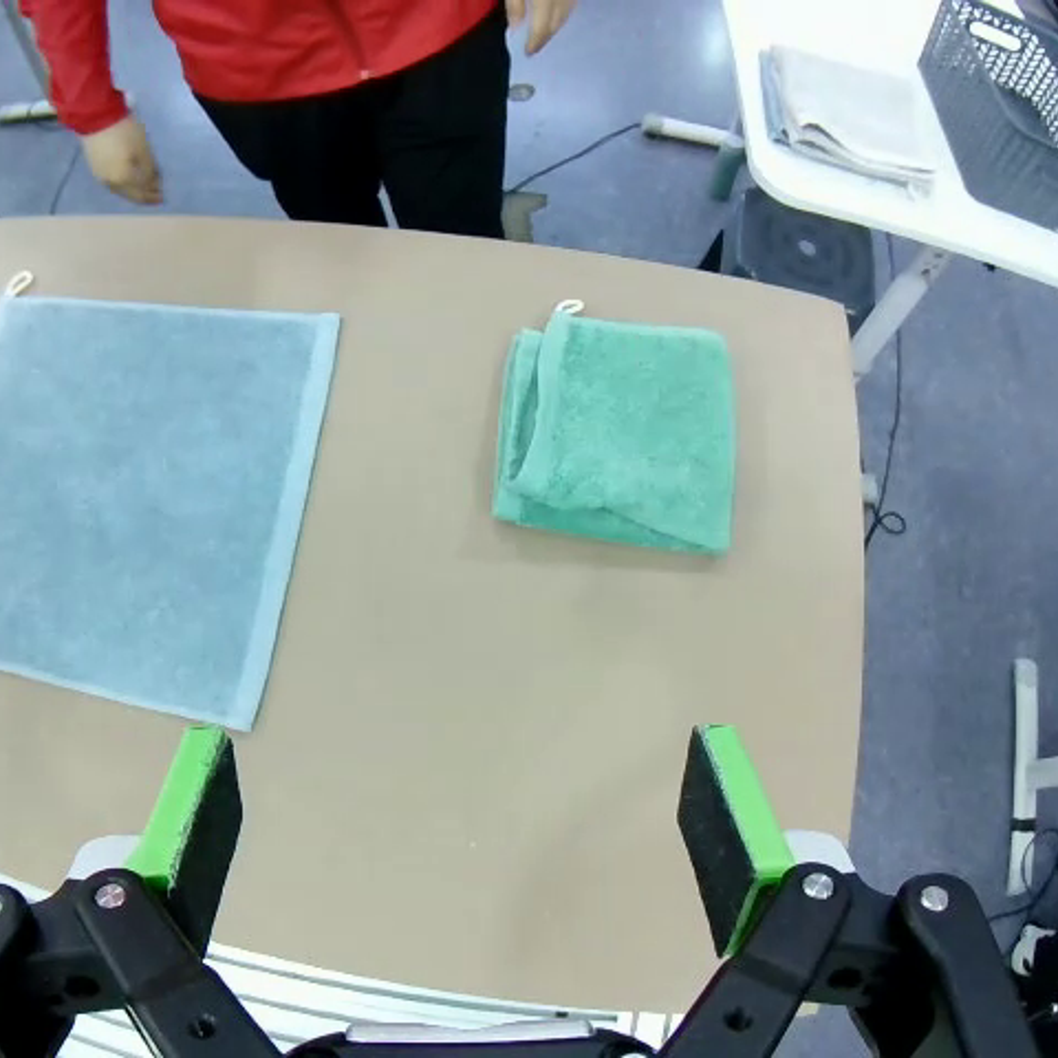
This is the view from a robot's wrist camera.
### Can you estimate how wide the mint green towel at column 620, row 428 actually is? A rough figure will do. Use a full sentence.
The mint green towel at column 620, row 428 measures 180 mm across.

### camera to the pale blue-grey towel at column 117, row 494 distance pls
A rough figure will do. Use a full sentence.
From the lens, the pale blue-grey towel at column 117, row 494 is about 601 mm away.

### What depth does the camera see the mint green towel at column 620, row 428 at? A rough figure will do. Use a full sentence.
The camera sees the mint green towel at column 620, row 428 at a depth of 569 mm.

